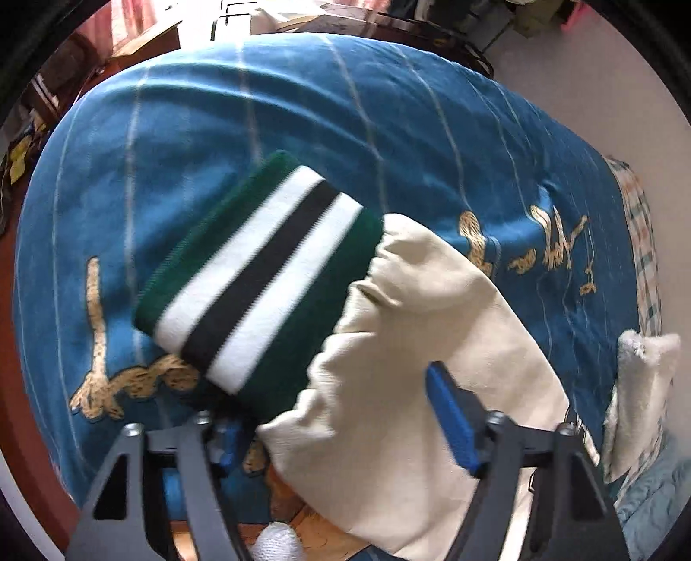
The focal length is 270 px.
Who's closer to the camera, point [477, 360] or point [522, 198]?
point [477, 360]

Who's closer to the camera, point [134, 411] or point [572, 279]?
point [134, 411]

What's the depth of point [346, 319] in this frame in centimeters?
9.2

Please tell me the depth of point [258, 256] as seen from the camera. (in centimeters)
9.2

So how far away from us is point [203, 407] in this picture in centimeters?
9.3

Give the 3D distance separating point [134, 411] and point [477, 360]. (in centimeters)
16.4

